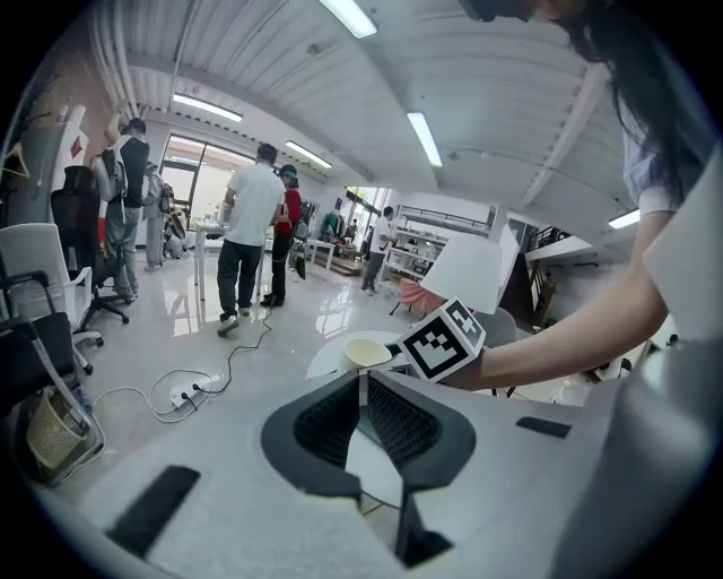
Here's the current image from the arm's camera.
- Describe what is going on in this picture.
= A gripper with dark ridged fingers points toward a pale cup on a round white table, while a person's arm reaches in from the right beside a cube with black and white markers. Behind them, several people stand around a bright room with a shiny floor, office chairs and shelves.
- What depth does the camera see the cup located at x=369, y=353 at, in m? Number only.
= 0.26
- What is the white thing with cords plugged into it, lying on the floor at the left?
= A power strip
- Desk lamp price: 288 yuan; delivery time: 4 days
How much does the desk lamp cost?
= 288 yuan
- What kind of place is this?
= An indoor workshop or office space
